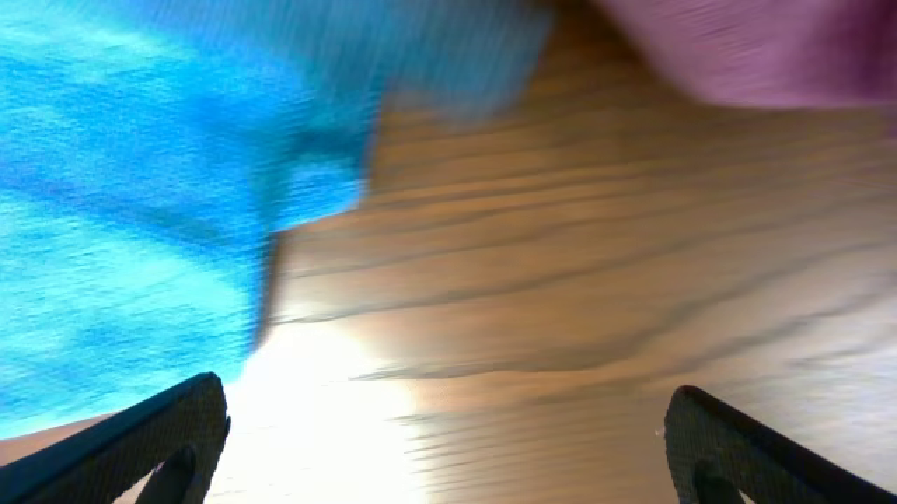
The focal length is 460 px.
the blue cloth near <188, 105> vertical misalignment, end effector frame	up 5.4 cm
the fabric near <758, 53> fingertip range	11.7 cm
the blue cloth observed depth	14.1 cm
